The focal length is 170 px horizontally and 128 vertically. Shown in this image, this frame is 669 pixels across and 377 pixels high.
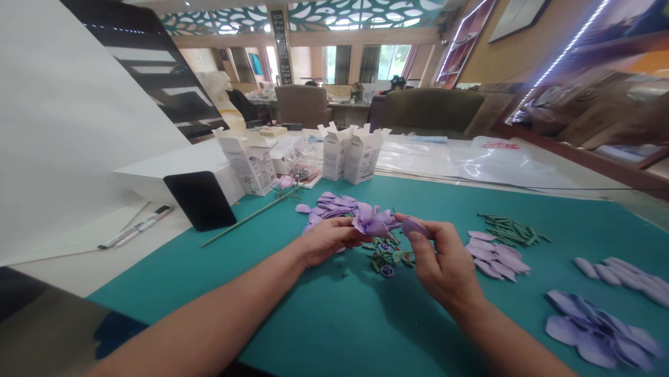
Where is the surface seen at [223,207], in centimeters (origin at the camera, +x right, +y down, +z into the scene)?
(-24.5, 5.5, 37.1)

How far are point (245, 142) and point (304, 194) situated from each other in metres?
0.242

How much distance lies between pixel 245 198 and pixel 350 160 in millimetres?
340

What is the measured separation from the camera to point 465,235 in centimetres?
38.6

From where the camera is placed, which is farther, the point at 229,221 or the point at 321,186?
the point at 321,186

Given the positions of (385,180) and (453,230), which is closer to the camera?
(453,230)

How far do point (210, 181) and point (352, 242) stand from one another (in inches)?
12.81

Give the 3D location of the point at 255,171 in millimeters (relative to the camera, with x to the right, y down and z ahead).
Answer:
(-203, -58, 433)

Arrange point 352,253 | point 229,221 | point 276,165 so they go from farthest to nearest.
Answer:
point 276,165 → point 229,221 → point 352,253

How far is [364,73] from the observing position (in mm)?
5103

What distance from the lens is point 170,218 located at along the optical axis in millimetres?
418

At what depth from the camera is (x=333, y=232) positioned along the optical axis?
0.251 metres

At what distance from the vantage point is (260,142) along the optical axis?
0.440m

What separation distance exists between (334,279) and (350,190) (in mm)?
346

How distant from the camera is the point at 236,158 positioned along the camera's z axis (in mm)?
403

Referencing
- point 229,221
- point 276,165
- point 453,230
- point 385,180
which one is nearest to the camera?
point 453,230

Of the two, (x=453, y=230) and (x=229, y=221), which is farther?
(x=229, y=221)

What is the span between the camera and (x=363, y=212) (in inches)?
11.36

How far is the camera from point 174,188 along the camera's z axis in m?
0.326

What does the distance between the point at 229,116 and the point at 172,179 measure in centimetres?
75.0

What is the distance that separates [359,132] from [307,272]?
1.485ft

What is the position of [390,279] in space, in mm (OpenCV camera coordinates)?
(98, 210, 295)

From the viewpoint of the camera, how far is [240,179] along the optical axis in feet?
1.520
